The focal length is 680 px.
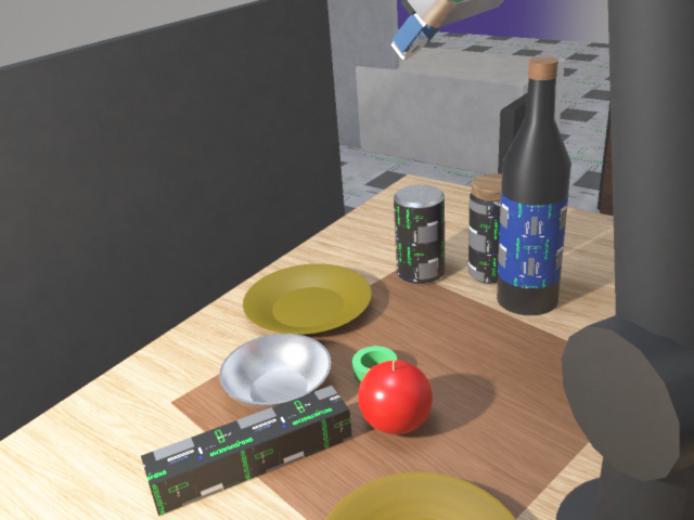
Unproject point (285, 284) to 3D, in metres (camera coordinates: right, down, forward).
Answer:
(-0.083, 0.033, 0.922)

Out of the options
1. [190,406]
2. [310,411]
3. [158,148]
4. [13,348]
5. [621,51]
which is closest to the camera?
[621,51]

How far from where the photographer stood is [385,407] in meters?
0.639

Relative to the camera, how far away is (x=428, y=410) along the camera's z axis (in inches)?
25.87

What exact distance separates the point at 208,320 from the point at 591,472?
0.492 m

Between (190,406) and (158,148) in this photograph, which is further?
(158,148)

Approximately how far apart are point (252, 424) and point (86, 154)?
459 millimetres

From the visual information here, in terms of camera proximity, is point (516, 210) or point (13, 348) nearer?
point (516, 210)

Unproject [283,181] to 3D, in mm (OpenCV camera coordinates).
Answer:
(-114, -142, 1226)

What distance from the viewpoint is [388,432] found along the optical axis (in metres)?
0.657

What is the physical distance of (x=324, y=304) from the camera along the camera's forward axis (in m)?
0.882

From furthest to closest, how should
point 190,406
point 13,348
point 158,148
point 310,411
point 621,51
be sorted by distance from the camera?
point 158,148
point 13,348
point 190,406
point 310,411
point 621,51

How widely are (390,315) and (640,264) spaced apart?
19.01 inches

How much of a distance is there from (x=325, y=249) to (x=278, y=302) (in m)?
0.157

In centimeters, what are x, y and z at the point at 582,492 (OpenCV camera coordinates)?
(19.3, 19.0, 55.6)

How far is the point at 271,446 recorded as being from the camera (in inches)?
24.89

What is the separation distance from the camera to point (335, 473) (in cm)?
63.7

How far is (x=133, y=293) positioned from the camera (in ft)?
3.322

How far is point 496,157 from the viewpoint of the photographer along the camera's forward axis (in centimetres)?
288.1

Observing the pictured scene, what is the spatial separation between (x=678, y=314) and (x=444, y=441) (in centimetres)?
32.6

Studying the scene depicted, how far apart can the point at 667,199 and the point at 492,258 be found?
0.511 meters

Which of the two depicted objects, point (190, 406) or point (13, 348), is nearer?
point (190, 406)

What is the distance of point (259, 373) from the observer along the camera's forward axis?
0.766 metres
